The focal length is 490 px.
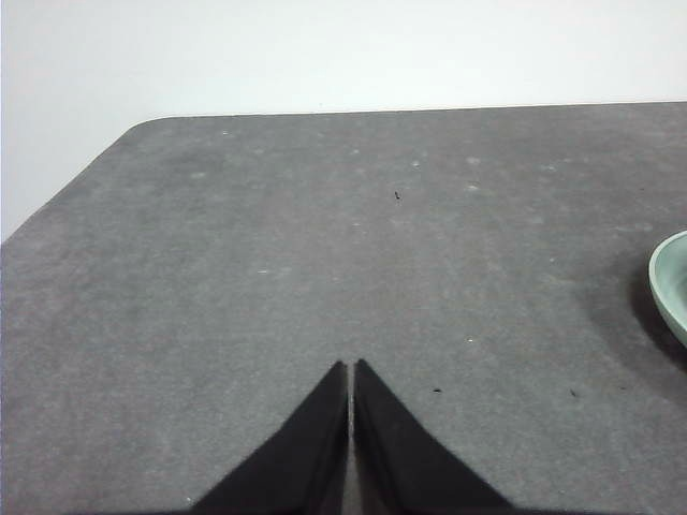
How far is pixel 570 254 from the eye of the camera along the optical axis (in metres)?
0.38

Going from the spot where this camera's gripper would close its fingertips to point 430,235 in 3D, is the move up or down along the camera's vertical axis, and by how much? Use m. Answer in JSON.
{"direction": "up", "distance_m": 0.049}

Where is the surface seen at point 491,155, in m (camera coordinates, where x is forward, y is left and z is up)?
(0.552, -0.157, 0.117)

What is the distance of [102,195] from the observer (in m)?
0.48

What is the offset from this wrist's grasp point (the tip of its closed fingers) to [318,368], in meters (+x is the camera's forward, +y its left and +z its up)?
(0.161, 0.020, -0.035)

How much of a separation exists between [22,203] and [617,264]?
82.3 centimetres

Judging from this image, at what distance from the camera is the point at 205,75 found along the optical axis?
66.8 centimetres

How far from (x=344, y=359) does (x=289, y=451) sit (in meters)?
0.21

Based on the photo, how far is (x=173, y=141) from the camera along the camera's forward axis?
0.62 m

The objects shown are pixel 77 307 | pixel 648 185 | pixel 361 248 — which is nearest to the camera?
pixel 77 307

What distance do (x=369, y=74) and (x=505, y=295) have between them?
17.34 inches

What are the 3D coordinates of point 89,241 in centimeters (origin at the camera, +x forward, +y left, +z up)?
(41.0, 21.9, 1.4)

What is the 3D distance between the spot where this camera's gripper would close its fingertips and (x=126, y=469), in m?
0.17

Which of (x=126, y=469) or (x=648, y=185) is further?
(x=648, y=185)

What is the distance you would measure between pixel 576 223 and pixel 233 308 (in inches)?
11.52

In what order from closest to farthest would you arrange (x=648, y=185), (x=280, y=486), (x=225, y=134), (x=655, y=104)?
(x=280, y=486), (x=648, y=185), (x=225, y=134), (x=655, y=104)

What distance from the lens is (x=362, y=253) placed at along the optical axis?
38.6cm

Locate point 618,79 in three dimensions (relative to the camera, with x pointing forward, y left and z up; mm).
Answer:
(679, -370, 247)

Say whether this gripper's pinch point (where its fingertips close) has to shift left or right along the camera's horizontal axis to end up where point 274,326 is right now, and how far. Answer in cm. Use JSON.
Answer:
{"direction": "left", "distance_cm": 5.1}

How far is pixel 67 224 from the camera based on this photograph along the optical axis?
437 millimetres

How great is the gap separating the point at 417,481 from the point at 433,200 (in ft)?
1.33

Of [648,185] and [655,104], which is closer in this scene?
[648,185]

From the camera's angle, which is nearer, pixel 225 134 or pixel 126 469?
pixel 126 469

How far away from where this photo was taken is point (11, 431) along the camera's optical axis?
0.25 metres

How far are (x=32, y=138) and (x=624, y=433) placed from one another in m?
0.81

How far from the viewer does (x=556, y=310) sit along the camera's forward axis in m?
0.32

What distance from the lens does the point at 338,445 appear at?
0.324 ft
